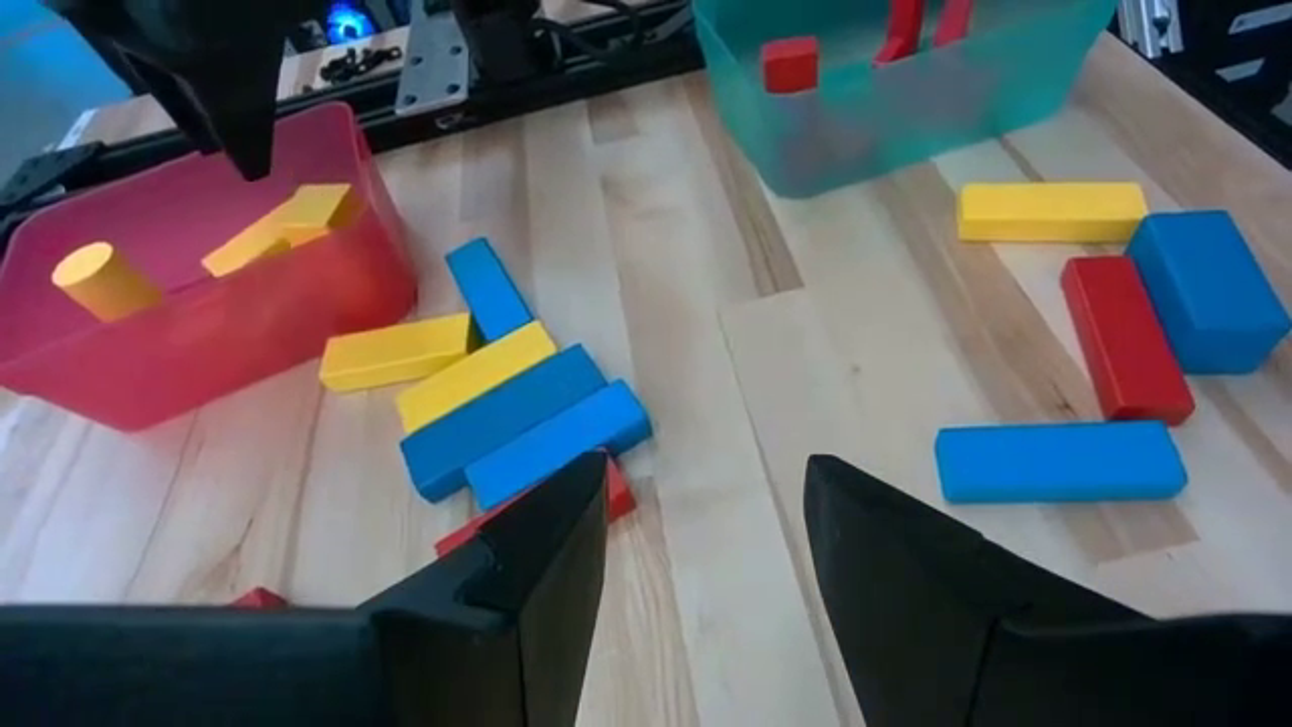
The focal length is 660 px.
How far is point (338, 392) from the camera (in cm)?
32.3
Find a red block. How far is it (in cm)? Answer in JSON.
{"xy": [1141, 390], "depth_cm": 23.5}
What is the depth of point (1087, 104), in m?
0.352
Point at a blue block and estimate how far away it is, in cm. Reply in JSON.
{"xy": [1218, 305], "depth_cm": 23.5}
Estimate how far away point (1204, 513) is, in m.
0.220
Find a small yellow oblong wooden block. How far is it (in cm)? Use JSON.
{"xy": [392, 354], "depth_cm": 31.3}
